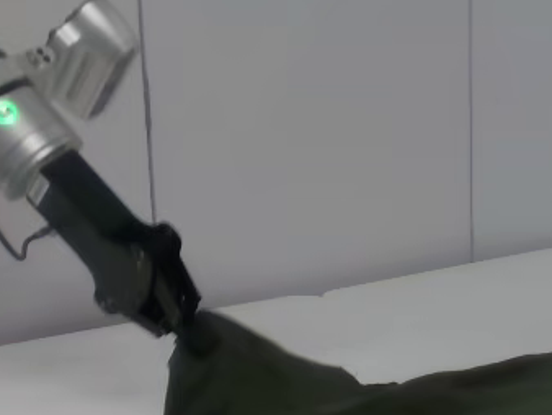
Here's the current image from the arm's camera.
pixel 36,254 depth estimate (mm) = 885
pixel 203,299 distance from lens (mm) = 971
closer one (pixel 126,396, pixel 495,28) = pixel 126,396
Euclidean pixel 495,28–pixel 126,396 (mm) = 627
farther target (pixel 531,187, pixel 151,79) = pixel 531,187
pixel 324,288 depth (mm) = 1033
